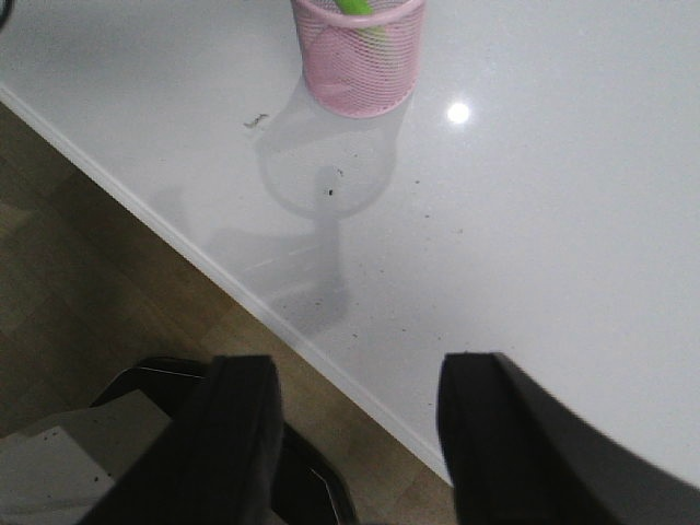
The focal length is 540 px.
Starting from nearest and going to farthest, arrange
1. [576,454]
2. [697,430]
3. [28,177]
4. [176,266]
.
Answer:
1. [576,454]
2. [697,430]
3. [176,266]
4. [28,177]

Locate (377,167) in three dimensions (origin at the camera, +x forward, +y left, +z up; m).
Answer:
(0.362, -0.021, 0.055)

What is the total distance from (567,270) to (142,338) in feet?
3.410

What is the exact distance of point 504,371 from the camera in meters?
0.102

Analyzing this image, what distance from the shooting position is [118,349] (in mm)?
1176

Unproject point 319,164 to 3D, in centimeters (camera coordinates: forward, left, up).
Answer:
(36.4, 1.8, 5.8)

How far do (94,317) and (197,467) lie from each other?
4.079ft

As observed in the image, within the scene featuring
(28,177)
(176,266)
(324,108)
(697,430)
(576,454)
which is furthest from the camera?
(28,177)

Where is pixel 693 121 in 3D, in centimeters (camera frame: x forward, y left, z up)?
(36.5, -23.4, 8.6)

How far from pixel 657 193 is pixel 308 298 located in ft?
0.770

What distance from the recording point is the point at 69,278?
48.21 inches

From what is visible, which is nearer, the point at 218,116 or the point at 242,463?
the point at 242,463

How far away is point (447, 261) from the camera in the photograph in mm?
341

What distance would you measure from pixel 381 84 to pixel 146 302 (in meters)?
1.006

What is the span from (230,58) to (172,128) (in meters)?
0.067

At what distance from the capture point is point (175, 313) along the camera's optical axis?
46.81 inches

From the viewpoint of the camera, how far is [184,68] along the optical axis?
0.389 meters

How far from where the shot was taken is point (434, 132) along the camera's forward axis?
36.8cm

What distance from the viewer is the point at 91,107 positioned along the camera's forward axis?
1.251ft

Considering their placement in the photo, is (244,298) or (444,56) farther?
(444,56)

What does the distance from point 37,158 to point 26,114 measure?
106.8 cm

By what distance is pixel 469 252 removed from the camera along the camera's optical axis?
0.343 m

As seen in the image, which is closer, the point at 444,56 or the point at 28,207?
the point at 444,56
